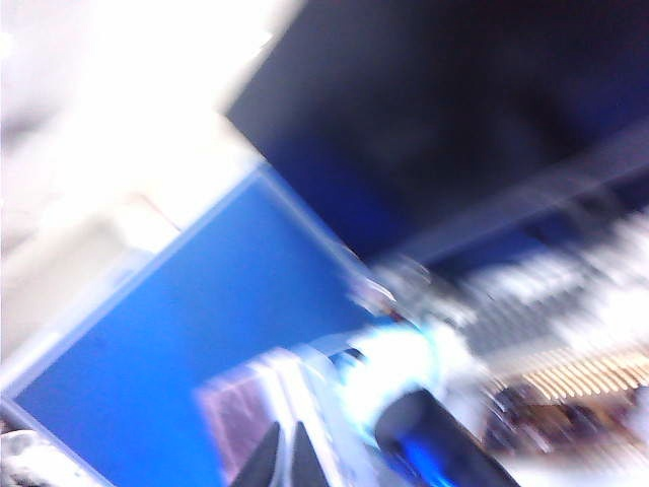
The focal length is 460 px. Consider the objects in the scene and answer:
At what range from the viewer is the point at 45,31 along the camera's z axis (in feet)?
6.68

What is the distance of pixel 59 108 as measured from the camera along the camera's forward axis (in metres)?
2.35

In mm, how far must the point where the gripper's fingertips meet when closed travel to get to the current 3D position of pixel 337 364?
855

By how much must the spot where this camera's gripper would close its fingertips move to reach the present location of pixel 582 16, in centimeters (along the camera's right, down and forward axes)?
(23.3, -23.7, 31.5)

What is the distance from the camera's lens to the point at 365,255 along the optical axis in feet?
2.51

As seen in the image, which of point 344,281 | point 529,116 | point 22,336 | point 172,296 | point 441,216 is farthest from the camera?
point 22,336

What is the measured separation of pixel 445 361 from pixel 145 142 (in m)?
2.32

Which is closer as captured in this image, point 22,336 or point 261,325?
point 261,325

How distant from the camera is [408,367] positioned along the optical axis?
730mm

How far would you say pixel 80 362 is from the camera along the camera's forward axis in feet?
2.37

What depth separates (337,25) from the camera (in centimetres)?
52.6

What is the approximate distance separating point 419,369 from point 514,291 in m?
0.19

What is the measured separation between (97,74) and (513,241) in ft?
7.37

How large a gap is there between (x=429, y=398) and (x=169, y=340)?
1.790 ft

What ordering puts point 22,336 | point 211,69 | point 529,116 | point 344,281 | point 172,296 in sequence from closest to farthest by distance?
point 529,116 < point 172,296 < point 344,281 < point 211,69 < point 22,336

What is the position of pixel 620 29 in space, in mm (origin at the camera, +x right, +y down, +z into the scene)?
(255, -186, 405)

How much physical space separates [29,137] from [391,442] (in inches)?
105.81

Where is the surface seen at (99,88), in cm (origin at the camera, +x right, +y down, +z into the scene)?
(-115.9, -77.1, 233.2)

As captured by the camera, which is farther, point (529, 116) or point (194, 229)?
point (194, 229)

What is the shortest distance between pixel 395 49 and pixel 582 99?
198mm

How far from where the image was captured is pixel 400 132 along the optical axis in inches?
22.76

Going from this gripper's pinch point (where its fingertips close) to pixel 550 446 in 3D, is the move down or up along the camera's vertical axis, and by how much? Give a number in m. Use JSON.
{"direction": "down", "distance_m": 0.177}

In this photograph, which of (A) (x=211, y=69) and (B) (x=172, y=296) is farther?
(A) (x=211, y=69)

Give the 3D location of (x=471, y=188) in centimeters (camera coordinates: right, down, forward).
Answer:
(17.8, -6.8, 58.3)

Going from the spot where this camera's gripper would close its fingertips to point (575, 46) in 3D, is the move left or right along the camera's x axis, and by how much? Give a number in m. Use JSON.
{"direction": "right", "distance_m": 0.236}

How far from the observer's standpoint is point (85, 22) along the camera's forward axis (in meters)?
2.08

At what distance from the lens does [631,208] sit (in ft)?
2.03
